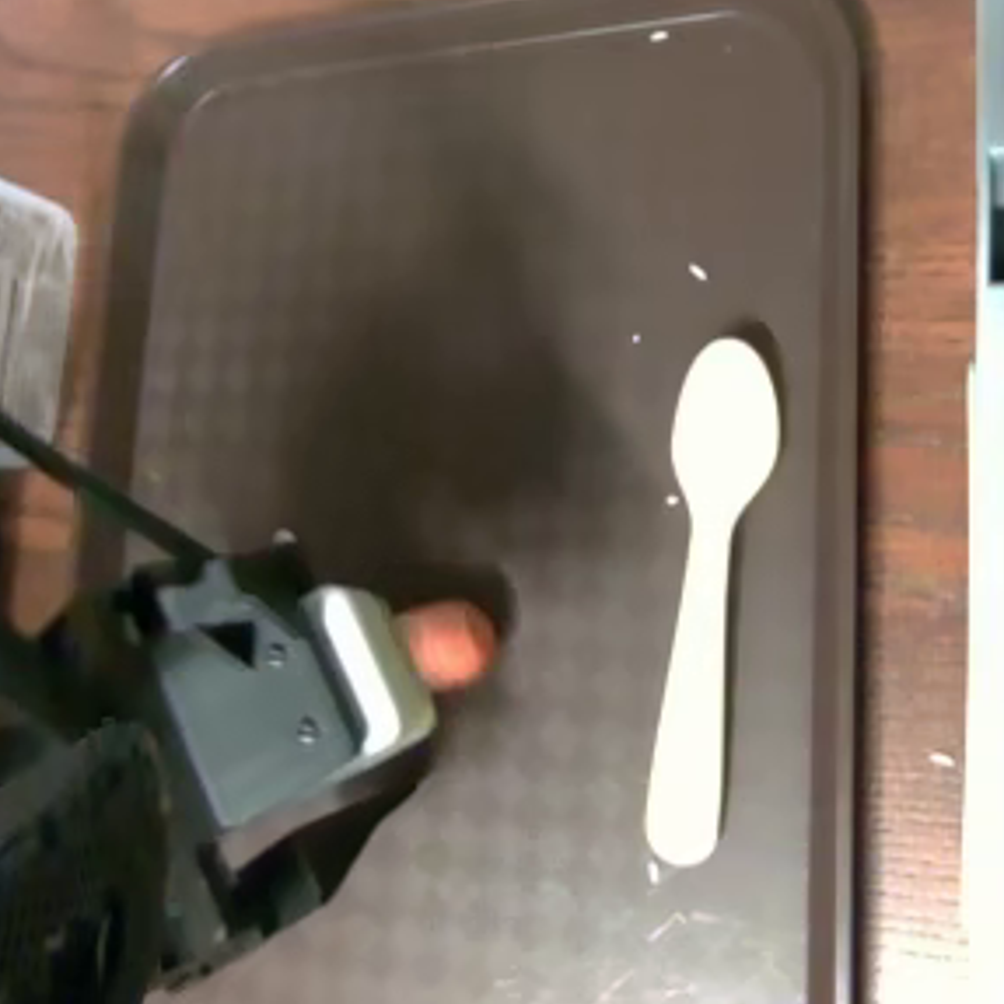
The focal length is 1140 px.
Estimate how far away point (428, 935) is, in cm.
37.5
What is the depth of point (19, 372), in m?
0.45
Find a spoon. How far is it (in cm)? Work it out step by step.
Pixel: (729, 411)
Opposite edges: (695, 863), (733, 340)
Size in pixels = √((733 − 695)² + (863 − 340)²) = 524 px
True size ≈ 16.1 cm
Distance from the camera = focal length × true size / size in pixels = 1140 × 16.1 / 524 = 35.0 cm
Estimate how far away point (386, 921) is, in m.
0.38
